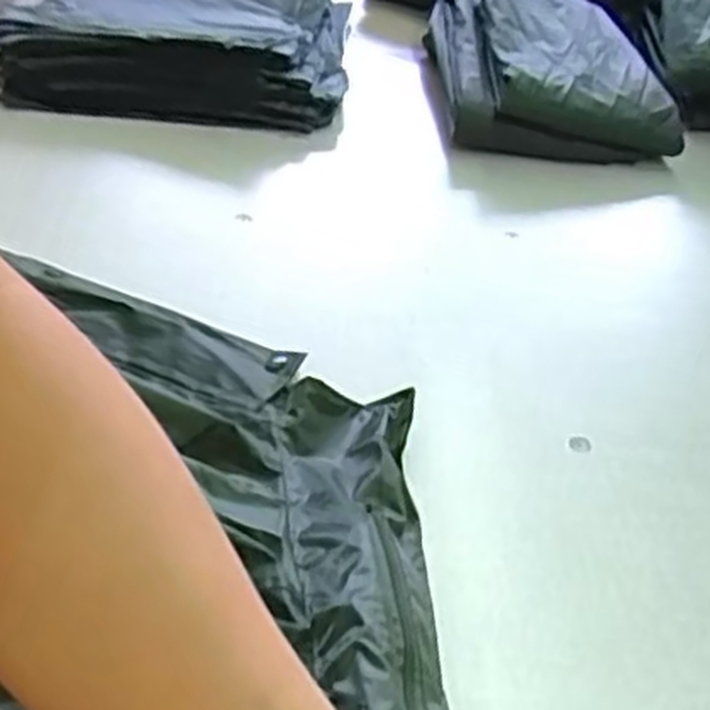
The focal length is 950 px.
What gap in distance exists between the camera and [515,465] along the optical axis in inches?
23.09

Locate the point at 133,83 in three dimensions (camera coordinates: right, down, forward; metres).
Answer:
(-0.202, -0.248, 0.876)

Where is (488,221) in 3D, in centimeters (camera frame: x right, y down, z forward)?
(11.6, -11.6, 81.1)

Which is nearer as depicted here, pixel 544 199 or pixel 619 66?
pixel 544 199

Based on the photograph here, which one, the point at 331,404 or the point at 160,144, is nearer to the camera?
the point at 331,404

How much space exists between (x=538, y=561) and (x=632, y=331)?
0.241 meters

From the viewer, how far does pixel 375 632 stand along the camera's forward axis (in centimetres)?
40.1

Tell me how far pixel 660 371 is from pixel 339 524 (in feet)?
0.955

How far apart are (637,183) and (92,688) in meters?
0.749

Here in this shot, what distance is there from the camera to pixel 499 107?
86.7 cm

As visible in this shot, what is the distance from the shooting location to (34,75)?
859 millimetres

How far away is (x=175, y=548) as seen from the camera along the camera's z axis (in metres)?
0.248

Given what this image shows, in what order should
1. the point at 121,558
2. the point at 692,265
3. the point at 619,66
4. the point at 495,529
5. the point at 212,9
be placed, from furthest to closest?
the point at 212,9 > the point at 619,66 > the point at 692,265 > the point at 495,529 > the point at 121,558

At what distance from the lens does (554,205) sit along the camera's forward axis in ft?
2.726

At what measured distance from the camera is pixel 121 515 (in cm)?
24.7

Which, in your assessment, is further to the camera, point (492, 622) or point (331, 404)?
point (331, 404)

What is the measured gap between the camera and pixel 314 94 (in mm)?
891

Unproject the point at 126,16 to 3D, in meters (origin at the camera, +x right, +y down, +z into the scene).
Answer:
(-0.248, -0.368, 1.042)

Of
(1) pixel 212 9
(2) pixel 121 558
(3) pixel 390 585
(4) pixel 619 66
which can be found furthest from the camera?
(1) pixel 212 9

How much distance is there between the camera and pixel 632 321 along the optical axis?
702mm

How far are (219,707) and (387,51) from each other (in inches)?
37.85

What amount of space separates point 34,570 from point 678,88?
916 mm

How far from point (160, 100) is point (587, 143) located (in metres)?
0.399
